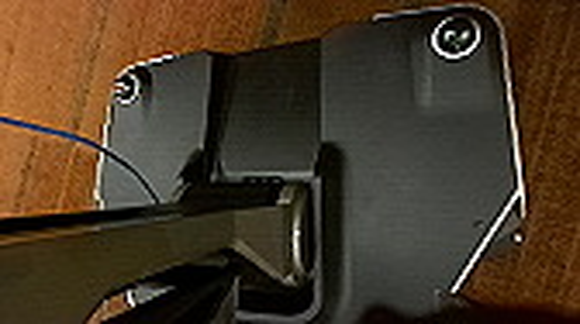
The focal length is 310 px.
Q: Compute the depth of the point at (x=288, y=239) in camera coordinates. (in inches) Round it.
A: 14 inches
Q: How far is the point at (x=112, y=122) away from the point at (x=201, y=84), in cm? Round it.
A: 19 centimetres
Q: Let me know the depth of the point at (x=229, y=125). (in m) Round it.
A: 0.52 metres
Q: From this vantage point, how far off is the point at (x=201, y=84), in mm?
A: 524 millimetres
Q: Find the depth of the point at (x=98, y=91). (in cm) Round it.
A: 99 centimetres
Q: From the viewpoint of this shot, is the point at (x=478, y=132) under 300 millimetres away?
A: no
